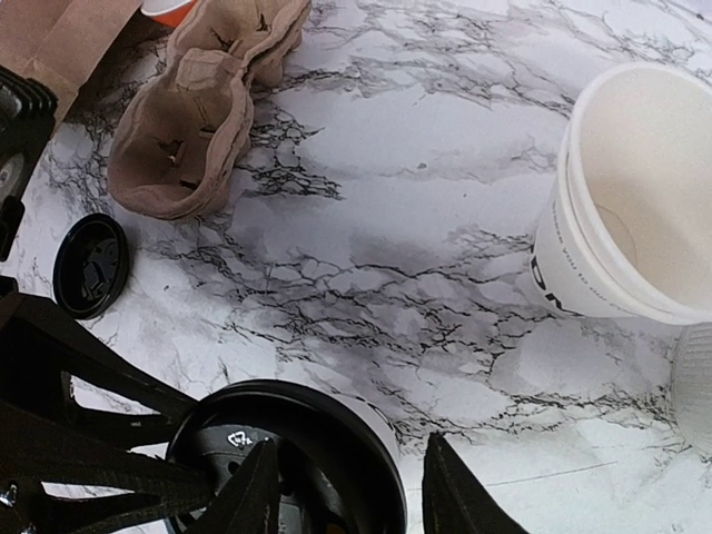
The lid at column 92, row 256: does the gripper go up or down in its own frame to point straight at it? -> down
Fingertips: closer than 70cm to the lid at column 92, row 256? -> yes
